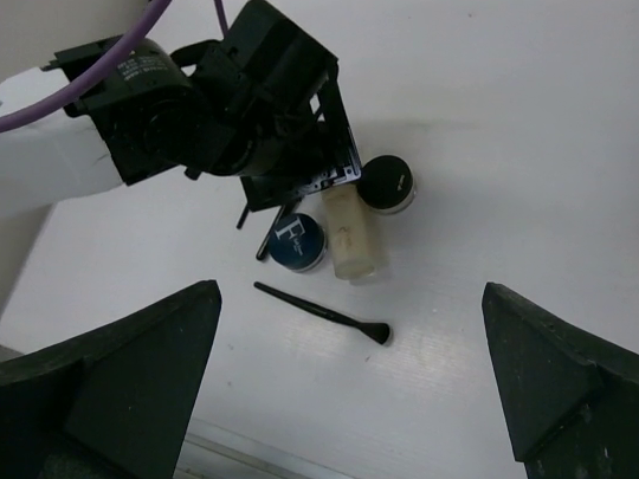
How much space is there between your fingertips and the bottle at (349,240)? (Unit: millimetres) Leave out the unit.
331
